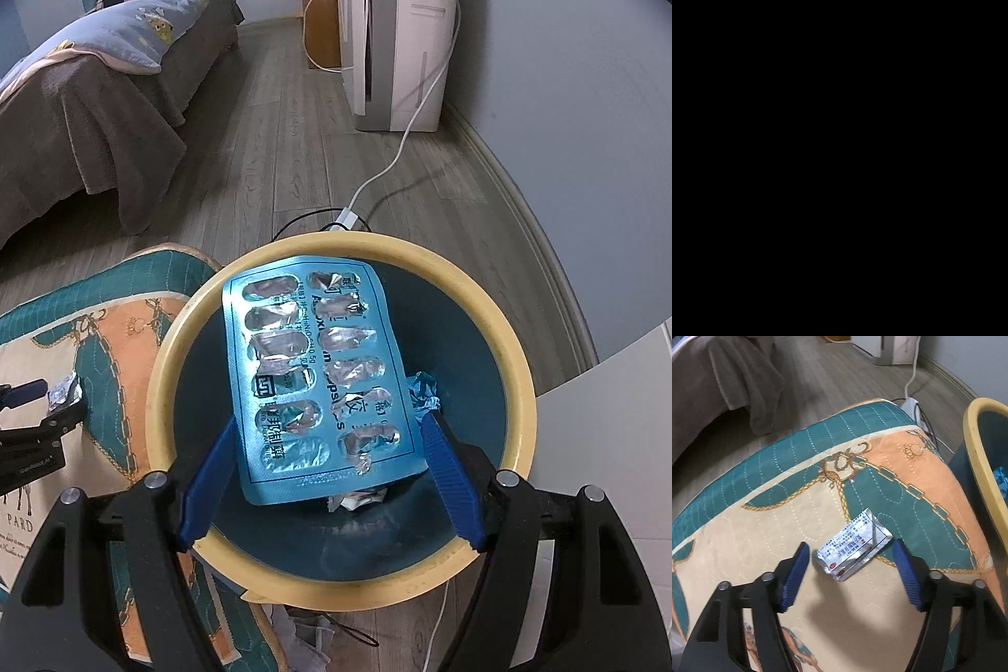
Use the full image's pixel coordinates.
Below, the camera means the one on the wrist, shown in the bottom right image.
How long is the crumpled silver foil sachet near 853,545, measured along its longest visible side? Answer in cm. Leave out the unit.
=> 5.7
What's the camera depth reading for the crumpled silver foil sachet near 853,545? Answer in cm. Leave out the unit.
=> 11.6
How wide should I open the fingers to get around the crumpled silver foil sachet near 853,545? Answer in cm. Leave out the unit.
=> 3.2
